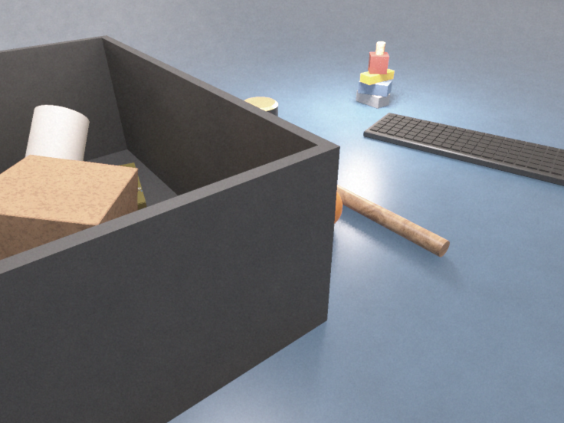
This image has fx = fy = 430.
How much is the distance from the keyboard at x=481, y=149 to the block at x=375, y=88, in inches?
12.6 in
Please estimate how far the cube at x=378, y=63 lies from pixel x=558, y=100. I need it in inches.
19.0 in
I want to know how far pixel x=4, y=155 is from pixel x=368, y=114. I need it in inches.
30.0 in
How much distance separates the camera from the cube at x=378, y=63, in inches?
40.0 in
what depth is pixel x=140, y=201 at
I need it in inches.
26.5 in
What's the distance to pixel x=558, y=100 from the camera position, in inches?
43.1 in
